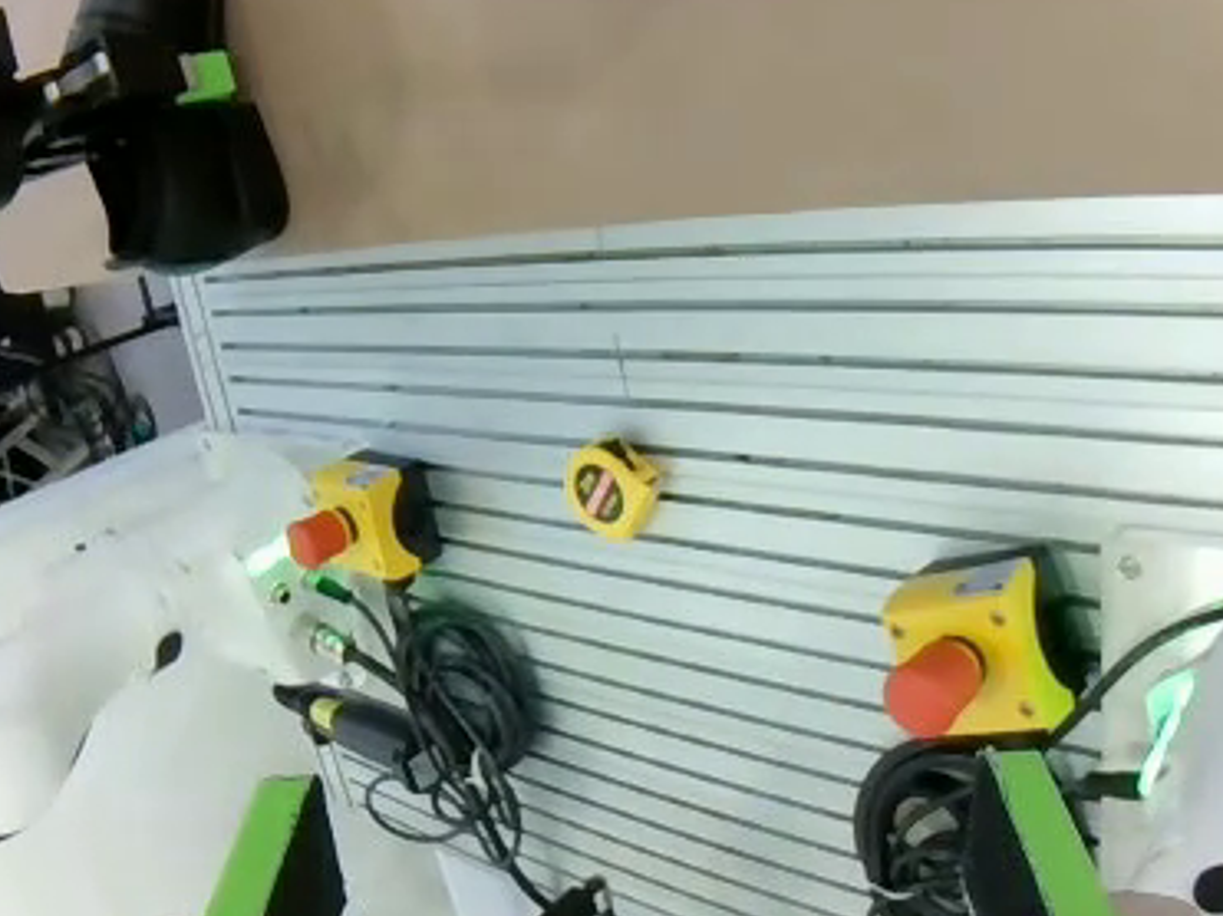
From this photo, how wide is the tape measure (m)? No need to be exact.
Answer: 0.06
